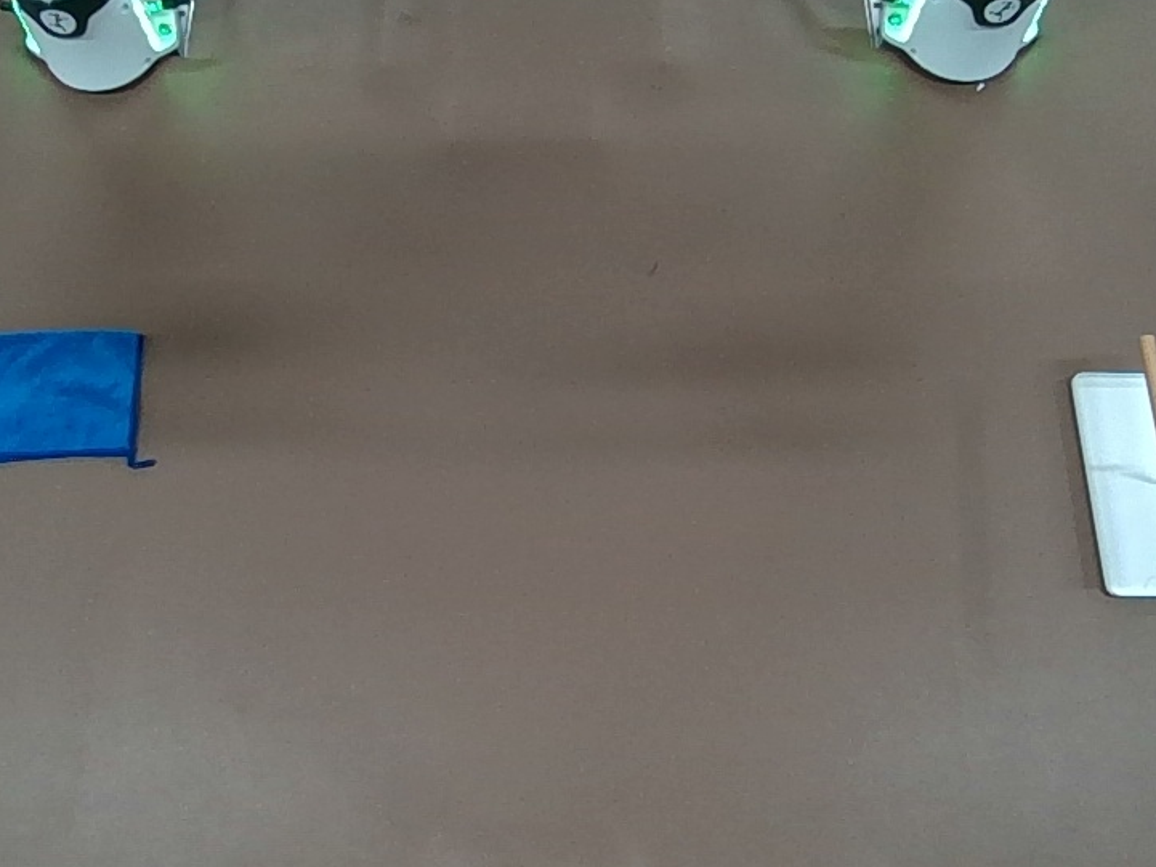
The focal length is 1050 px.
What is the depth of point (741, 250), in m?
1.206
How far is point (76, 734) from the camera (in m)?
1.035
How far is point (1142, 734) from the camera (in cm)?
101.4
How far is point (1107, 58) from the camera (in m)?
1.300
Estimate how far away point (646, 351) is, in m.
1.163
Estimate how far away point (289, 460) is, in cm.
113.1
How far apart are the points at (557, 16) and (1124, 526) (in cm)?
88.1
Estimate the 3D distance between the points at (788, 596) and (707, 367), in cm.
26.1
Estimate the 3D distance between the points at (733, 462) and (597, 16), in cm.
59.9
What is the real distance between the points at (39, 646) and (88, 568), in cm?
9.0
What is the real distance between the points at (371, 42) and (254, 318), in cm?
39.7
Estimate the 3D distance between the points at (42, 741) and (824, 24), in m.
1.215
